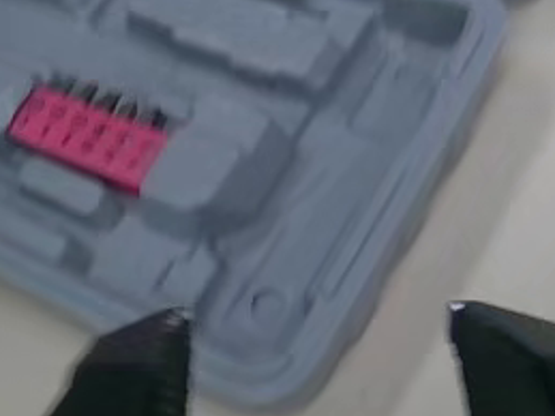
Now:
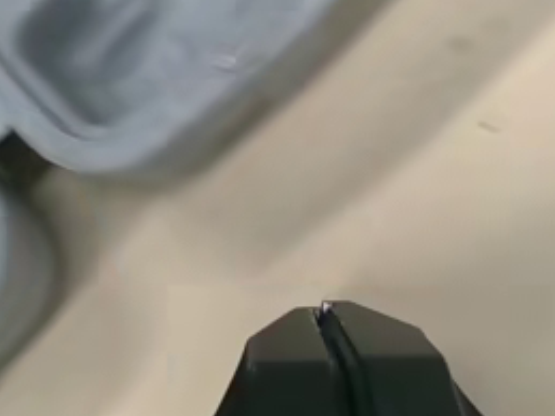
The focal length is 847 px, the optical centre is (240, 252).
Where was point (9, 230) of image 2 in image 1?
moved
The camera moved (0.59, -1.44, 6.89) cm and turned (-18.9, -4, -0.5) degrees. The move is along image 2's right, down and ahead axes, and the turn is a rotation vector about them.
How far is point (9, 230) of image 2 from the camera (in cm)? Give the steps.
Match in image 1: it moved, so can't triangulate
Depth ≈ 11.7 cm
